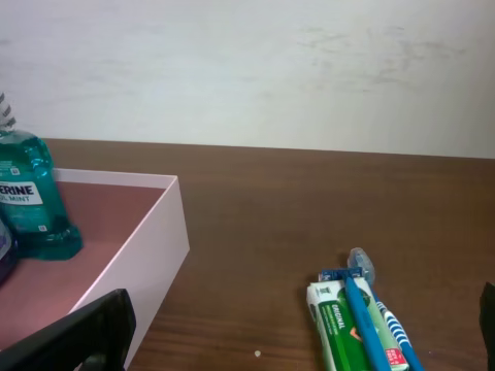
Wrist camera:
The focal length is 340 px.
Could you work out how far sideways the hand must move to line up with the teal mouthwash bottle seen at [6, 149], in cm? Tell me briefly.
Best guess: 24.6 cm to the left.
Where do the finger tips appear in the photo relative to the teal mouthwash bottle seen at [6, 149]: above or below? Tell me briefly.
The finger tips appear below the teal mouthwash bottle seen at [6, 149] in the photo.
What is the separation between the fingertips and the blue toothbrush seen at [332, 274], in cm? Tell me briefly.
22.0 cm, roughly.
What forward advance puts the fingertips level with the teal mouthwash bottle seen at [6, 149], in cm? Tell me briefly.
Around 19.5 cm to go.
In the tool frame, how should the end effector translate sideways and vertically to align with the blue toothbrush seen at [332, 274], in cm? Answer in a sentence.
You'd move 3.4 cm to the right and 13.1 cm down.
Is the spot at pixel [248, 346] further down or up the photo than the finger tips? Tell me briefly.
In the photo, the spot at pixel [248, 346] appears further down.
